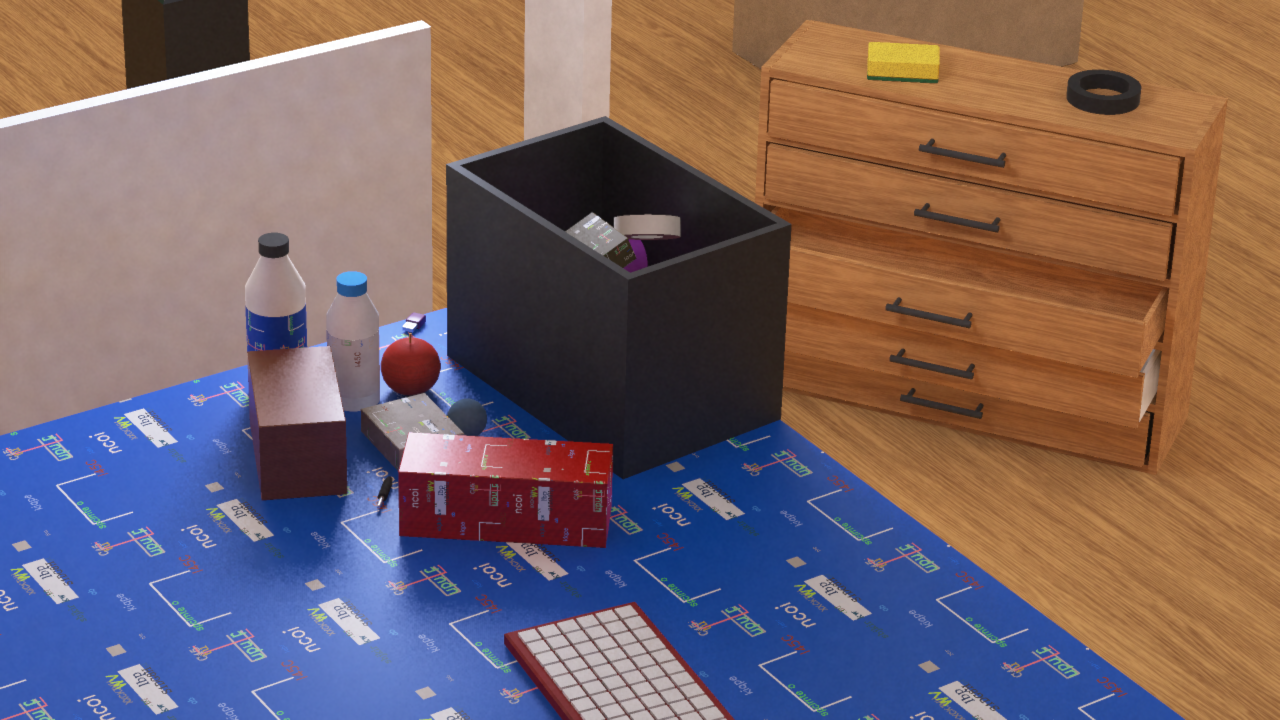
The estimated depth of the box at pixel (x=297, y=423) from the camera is 3.06 m.
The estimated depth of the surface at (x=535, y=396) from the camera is 3.23 m.
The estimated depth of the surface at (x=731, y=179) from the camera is 5.79 m.
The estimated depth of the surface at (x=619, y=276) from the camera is 3.04 m.
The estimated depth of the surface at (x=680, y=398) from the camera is 3.14 m.
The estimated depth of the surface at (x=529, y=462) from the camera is 3.03 m.
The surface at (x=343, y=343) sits 3.20 m from the camera.
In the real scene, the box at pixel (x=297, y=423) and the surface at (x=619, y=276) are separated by 0.33 m, point to point.
